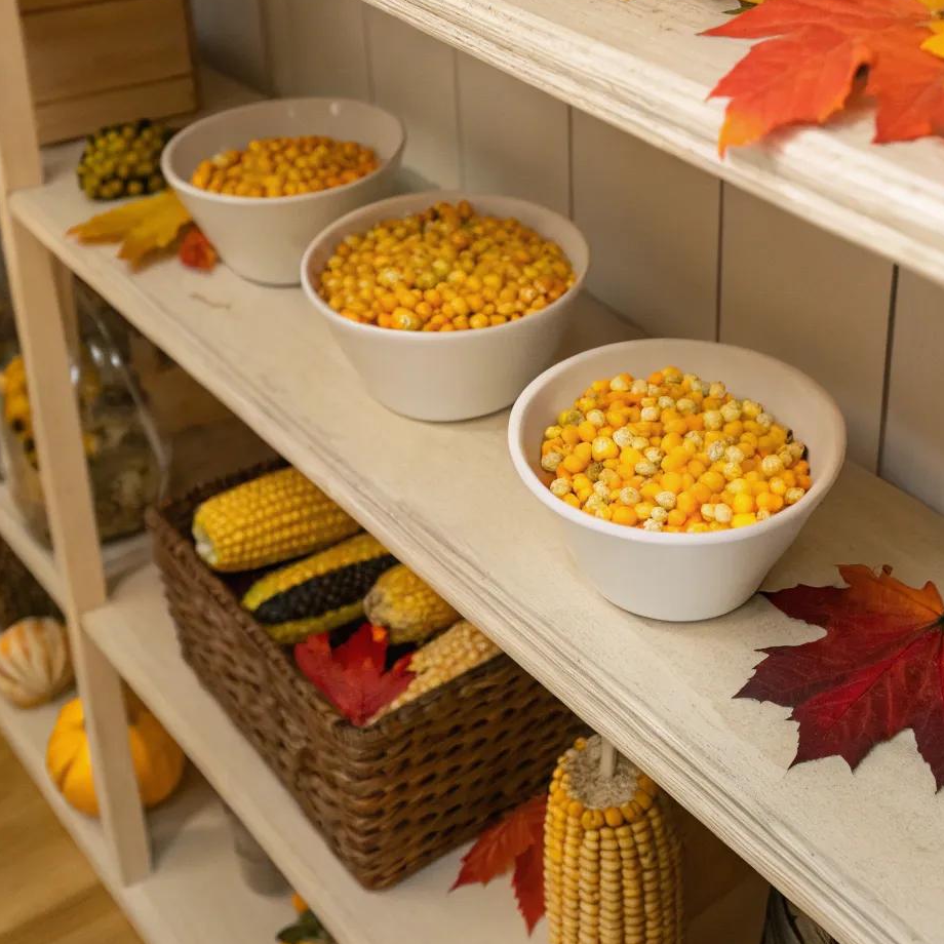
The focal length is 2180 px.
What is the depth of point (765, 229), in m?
1.112
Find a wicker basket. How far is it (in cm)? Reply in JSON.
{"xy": [364, 765], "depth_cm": 117.9}
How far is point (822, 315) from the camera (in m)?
1.092
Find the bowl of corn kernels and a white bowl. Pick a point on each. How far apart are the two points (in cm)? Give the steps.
Bowl of corn kernels: at (676, 467), depth ≈ 94.6 cm
White bowl: at (682, 555), depth ≈ 90.6 cm
Offset in the image plane ≈ 3.3 cm
Depth offset = 94.6 − 90.6 = 4.0 cm
Total distance = √(offset in the image plane² + depth offset²) = √(3.3² + 4.0²) = 5.2 cm
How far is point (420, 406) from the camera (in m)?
1.103
